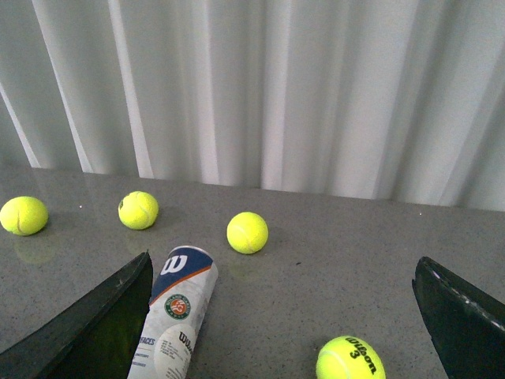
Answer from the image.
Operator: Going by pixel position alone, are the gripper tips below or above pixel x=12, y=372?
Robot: above
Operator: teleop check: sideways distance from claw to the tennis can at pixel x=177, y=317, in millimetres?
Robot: left: 88 mm
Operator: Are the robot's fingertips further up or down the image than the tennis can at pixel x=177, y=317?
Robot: up
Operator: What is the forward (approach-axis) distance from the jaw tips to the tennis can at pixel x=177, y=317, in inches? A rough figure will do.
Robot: 6 in
